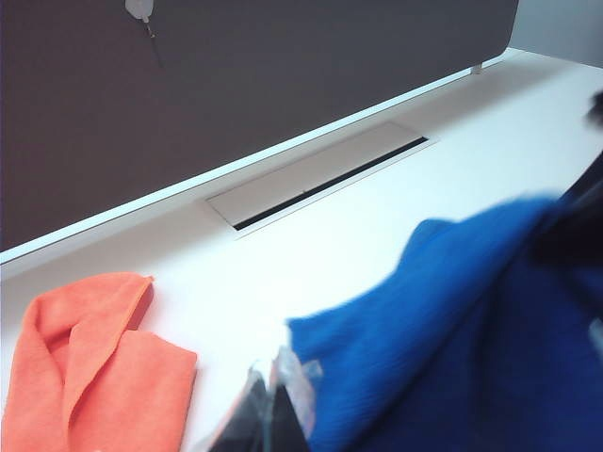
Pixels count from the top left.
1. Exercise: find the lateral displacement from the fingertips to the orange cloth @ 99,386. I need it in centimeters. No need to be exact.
Maybe 17 centimeters to the left.
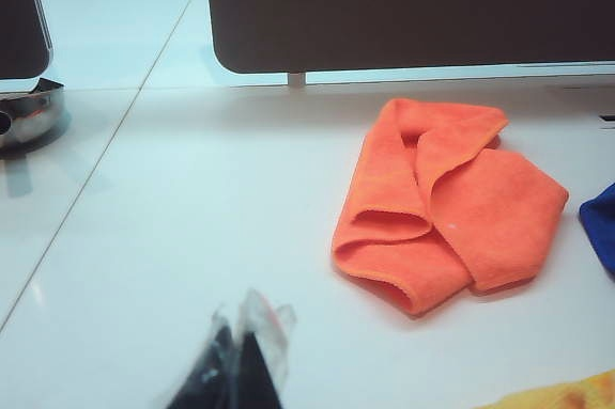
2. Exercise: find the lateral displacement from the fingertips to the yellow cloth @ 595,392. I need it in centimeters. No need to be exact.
Maybe 14 centimeters to the right.
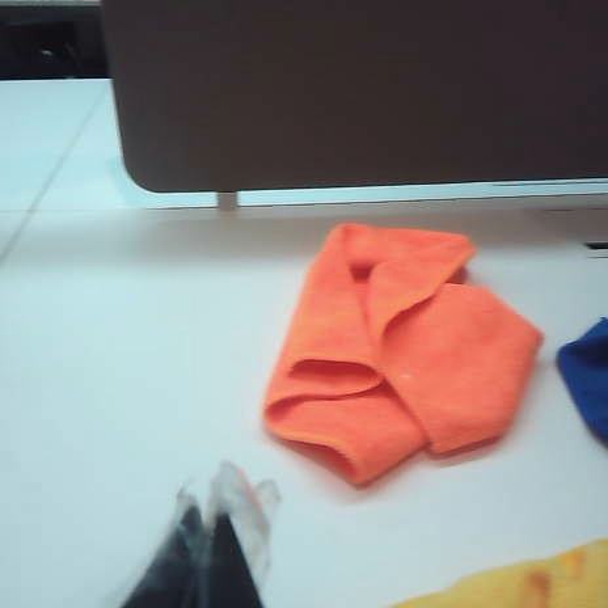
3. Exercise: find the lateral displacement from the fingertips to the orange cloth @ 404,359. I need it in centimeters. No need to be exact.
Maybe 9 centimeters to the right.
